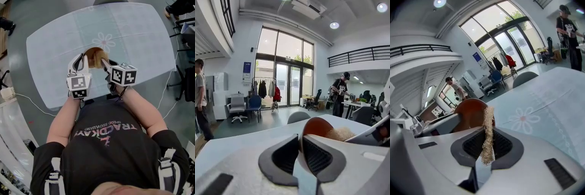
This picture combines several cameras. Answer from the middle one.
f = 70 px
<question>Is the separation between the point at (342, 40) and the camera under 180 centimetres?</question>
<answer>Nope</answer>
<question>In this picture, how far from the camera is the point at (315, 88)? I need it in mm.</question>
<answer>About 4379 millimetres</answer>
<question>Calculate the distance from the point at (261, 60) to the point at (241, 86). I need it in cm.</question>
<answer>About 152.8 centimetres</answer>
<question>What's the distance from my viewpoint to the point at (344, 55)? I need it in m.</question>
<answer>About 3.520 metres</answer>
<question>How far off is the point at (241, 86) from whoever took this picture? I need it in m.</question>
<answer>About 2.561 metres</answer>
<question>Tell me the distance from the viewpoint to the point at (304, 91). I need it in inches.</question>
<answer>About 170.5 inches</answer>
